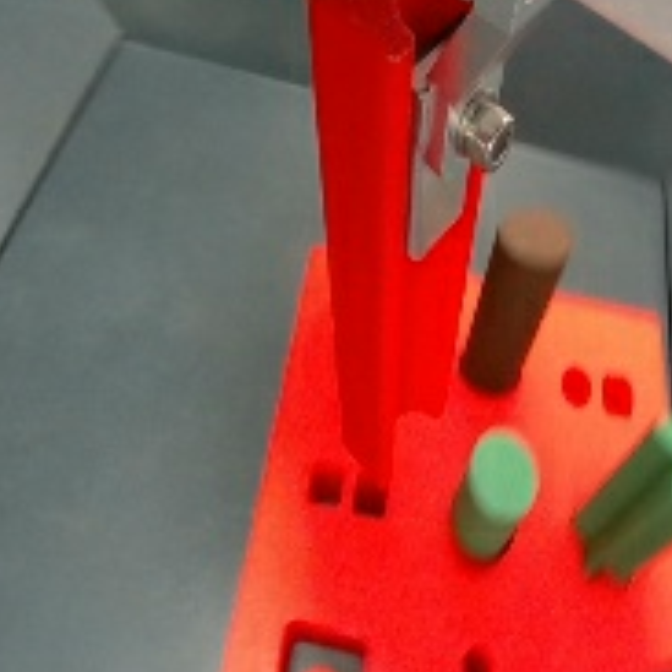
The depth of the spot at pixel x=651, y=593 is two hundred ninety-six millimetres.
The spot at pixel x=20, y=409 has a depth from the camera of three hundred ninety-one millimetres.
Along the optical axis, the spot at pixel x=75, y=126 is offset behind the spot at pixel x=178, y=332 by seventy-six millimetres.
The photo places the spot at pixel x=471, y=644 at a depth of two hundred eighty-eight millimetres.
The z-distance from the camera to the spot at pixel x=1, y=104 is four hundred fifty-one millimetres.
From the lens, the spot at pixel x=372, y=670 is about two hundred eighty-four millimetres away.
